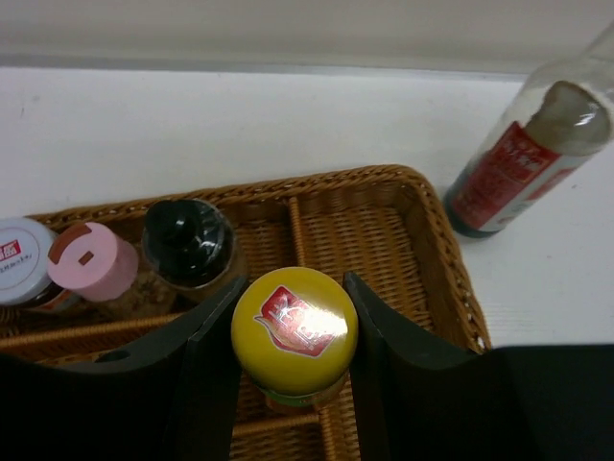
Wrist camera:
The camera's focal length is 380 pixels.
Q: What's the camera depth reading for the spot at pixel <287, 361>?
A: around 9.5 centimeters
Q: Measure the straight-line distance from the spot at pixel <448, 276> to the spot at pixel <403, 319>.
A: around 22.5 centimeters
Q: camera to the spot at pixel <121, 288> distance pls
A: around 26.2 centimeters
Q: When you look at this picture and think about how far things are from the camera, which would you say is nearer, the spot at pixel <448, 276> or the spot at pixel <195, 54>?
A: the spot at pixel <448, 276>
